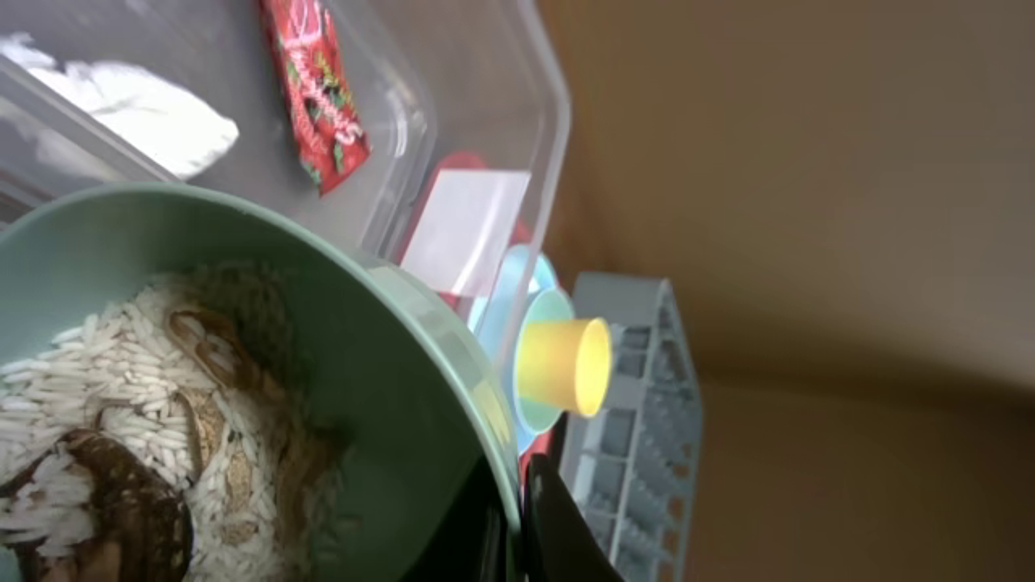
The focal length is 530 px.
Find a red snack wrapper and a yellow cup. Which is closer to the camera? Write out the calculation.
Red snack wrapper: pixel (299, 23), depth ≈ 23.0 cm
Yellow cup: pixel (561, 364), depth ≈ 38.1 cm
Comparison: 23.0 < 38.1
Closer: red snack wrapper
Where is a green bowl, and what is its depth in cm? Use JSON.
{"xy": [59, 249], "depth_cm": 9.2}
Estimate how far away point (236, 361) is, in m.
0.125
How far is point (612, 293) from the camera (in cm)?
59.2
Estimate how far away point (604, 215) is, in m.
0.677
